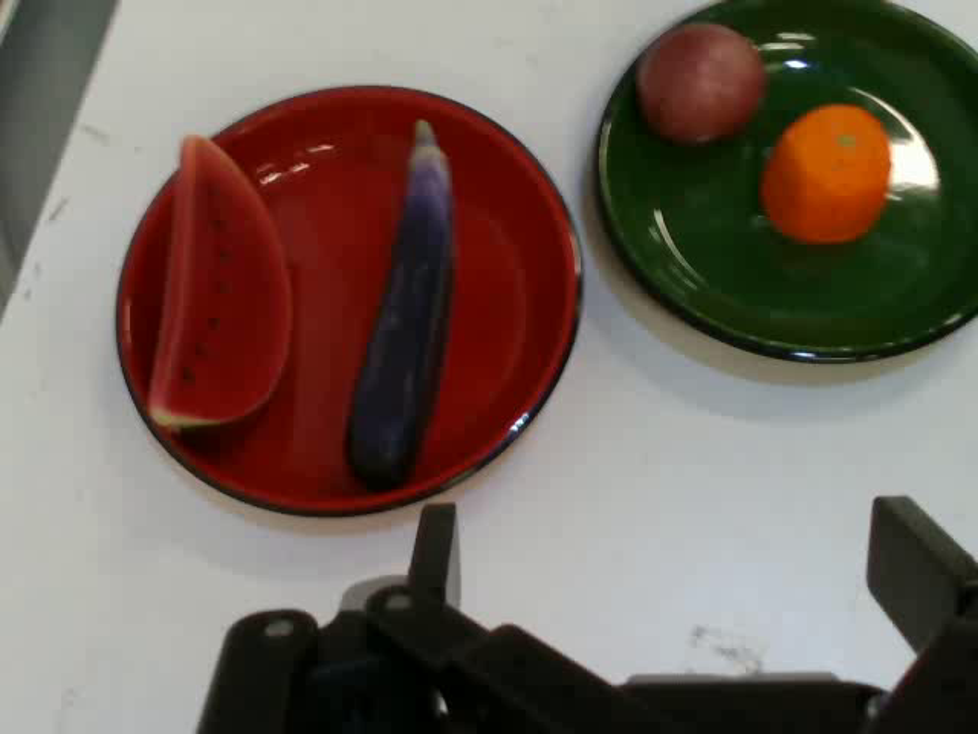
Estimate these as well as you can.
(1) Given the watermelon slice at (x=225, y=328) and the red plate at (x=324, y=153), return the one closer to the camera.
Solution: The watermelon slice
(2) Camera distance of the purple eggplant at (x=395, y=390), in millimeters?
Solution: 452mm
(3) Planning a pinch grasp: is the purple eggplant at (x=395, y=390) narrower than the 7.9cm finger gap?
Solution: Yes
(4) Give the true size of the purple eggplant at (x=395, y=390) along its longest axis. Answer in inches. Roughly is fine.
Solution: 7in
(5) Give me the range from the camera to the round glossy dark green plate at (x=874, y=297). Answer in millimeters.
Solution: 478mm
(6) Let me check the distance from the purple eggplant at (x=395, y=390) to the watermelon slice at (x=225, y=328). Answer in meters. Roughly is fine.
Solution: 0.09m
